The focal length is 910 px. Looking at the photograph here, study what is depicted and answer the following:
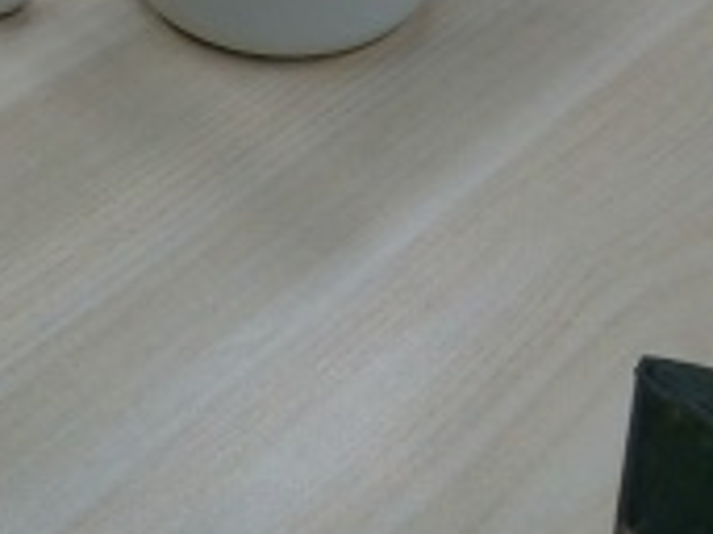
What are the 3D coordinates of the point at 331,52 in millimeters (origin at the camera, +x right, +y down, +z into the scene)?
(-6, -45, 198)

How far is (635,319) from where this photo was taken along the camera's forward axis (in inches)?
6.53

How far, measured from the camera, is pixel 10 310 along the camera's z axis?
0.149 meters

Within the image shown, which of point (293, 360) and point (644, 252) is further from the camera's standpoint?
point (644, 252)

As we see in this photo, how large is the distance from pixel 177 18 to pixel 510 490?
121 mm

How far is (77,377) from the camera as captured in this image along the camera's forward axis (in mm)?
143

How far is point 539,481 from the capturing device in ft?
0.468

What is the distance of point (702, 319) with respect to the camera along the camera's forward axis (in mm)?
168

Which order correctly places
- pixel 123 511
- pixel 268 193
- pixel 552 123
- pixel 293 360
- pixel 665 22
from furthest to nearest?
pixel 665 22 → pixel 552 123 → pixel 268 193 → pixel 293 360 → pixel 123 511

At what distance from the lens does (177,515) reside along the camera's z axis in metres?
0.130

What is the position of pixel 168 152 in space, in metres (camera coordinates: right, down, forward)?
(-0.037, -0.023, 0.178)

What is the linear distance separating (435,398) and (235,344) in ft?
0.112

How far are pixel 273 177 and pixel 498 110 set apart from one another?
0.051m

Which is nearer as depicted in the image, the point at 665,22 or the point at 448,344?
the point at 448,344

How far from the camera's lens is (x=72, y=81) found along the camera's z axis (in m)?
0.187

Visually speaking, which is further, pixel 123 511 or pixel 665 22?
pixel 665 22

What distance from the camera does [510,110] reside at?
19.7cm

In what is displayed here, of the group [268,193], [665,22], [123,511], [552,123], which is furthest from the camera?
[665,22]

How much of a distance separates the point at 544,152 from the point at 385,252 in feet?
0.143

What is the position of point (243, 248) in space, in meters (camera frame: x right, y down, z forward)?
(-0.021, -0.003, 0.165)

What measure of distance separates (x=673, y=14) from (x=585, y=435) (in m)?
0.119

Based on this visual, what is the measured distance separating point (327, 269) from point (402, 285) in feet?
0.045

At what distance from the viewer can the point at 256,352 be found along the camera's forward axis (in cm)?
15.1
